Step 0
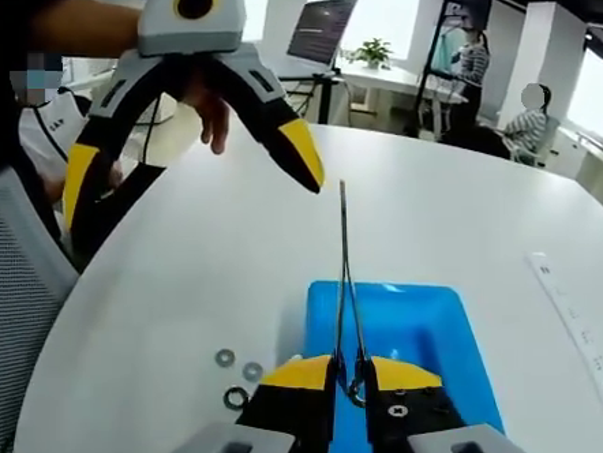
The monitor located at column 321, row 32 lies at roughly 28.9 inches from the camera.
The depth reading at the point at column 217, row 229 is 13.4 inches.
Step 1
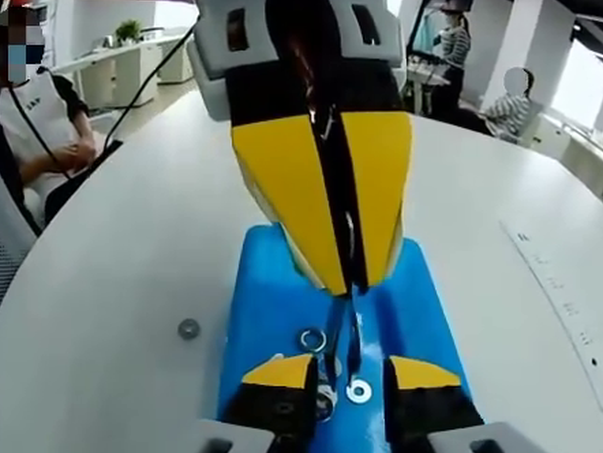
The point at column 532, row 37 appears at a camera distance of 87.0 inches.
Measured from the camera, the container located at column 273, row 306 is 8.2 inches away.
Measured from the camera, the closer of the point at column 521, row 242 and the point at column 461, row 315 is the point at column 461, row 315.
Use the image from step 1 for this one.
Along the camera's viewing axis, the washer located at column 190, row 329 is 7.3 inches out.
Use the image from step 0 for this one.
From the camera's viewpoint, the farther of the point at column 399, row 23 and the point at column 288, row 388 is the point at column 399, row 23.
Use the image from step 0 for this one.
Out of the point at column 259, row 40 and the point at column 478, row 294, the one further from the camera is the point at column 259, row 40.
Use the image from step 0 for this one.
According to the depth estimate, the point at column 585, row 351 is 7.3 inches from the camera.
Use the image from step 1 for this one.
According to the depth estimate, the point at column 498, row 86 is 117.0 inches from the camera.
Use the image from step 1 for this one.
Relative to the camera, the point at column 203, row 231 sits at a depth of 10.4 inches.
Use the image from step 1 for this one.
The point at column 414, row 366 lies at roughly 3.5 inches from the camera.
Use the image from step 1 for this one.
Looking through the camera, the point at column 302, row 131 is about 2.8 inches away.
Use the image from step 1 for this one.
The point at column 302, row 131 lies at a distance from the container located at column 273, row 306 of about 6.3 inches.
